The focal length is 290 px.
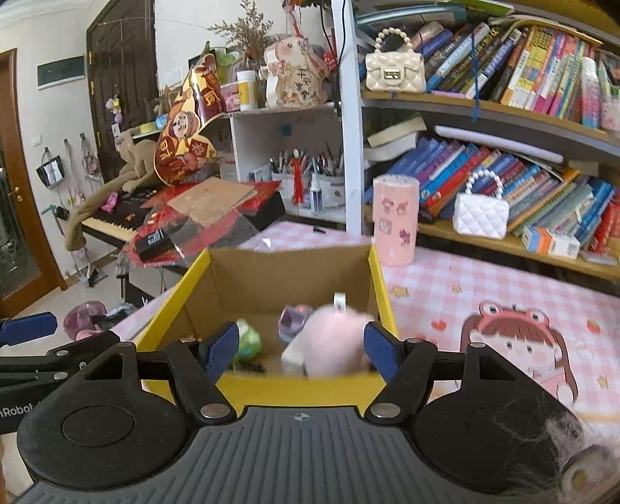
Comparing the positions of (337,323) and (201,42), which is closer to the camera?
(337,323)

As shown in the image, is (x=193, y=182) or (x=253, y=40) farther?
(x=193, y=182)

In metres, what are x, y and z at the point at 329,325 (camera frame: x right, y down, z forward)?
(0.029, 0.064, 0.274)

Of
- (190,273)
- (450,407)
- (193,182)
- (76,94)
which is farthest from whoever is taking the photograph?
(76,94)

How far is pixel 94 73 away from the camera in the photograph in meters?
1.548

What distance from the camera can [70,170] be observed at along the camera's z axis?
1767mm

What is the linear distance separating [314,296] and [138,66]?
5.814ft

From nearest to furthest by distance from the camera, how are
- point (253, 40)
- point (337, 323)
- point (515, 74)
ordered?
point (337, 323) → point (515, 74) → point (253, 40)

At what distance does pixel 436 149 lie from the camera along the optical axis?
56.8 centimetres

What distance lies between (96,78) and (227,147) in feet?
6.092

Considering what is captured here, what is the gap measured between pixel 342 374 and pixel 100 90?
252.2cm

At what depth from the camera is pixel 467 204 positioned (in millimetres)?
519

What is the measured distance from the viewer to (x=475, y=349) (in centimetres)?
7.8

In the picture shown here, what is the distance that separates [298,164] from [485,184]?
1.441 ft

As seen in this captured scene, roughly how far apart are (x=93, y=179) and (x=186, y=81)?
183.3cm

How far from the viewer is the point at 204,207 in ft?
2.320

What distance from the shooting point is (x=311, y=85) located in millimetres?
591

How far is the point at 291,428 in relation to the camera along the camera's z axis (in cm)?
5.2

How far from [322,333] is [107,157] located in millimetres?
2457

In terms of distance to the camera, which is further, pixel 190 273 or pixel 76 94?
pixel 76 94

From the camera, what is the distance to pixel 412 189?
18.53 inches

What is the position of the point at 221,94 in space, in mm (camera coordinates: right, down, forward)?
(-251, -527, 805)

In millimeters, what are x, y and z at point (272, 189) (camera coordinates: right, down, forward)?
(-72, -189, 784)
